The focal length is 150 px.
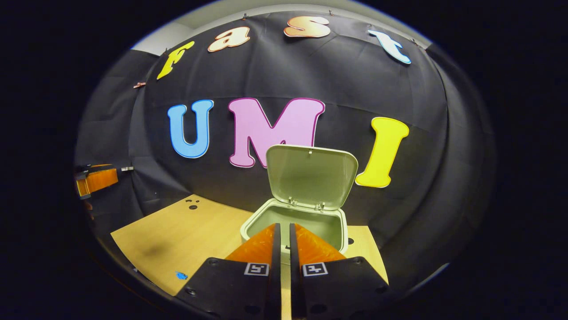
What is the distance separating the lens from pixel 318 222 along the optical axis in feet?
1.193

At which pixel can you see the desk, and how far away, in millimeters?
(177, 236), 390 millimeters

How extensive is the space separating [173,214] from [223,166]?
1.393ft

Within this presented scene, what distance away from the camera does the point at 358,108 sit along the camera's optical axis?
38.1 cm

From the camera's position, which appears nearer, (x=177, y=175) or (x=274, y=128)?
(x=274, y=128)

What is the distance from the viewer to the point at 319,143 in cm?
45.3

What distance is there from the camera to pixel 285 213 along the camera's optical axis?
378 millimetres

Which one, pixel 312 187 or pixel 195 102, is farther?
pixel 195 102

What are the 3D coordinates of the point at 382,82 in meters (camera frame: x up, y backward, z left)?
(0.330, -0.325, -0.344)

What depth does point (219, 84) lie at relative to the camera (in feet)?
1.481

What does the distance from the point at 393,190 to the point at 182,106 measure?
1016mm

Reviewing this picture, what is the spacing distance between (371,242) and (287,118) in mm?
669

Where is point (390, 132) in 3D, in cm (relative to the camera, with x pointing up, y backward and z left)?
(12.2, -37.0, -35.7)

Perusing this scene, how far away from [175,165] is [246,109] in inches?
22.65

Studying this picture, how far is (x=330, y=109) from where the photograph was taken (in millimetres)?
406

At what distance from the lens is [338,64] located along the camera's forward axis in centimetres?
34.8

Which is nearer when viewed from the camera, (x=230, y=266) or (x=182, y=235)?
(x=230, y=266)

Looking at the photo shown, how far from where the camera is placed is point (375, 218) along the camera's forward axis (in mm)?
523
